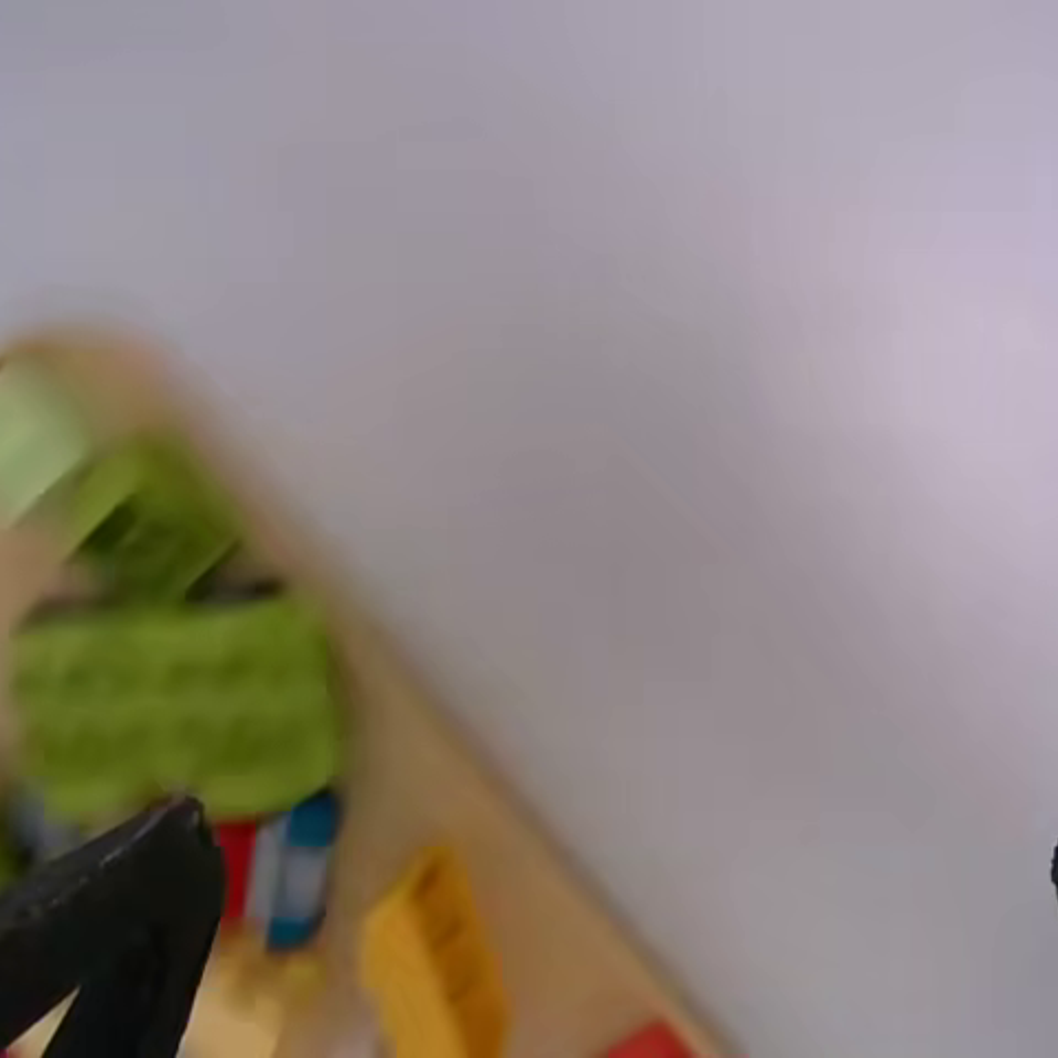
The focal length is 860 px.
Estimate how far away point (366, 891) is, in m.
0.259
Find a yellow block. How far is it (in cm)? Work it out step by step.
Position in the image: (433, 959)
Edges: (366, 985), (490, 944)
Size in pixels = sqrt((490 - 366)^2 + (985 - 944)^2) = 131 px
Actual size ≈ 3.6 cm
Distance = focal length * actual size / size in pixels = 860 * 3.6 / 131 = 23.6 cm
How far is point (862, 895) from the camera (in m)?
0.239
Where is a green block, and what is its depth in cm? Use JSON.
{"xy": [179, 702], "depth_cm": 22.7}
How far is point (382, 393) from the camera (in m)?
0.236
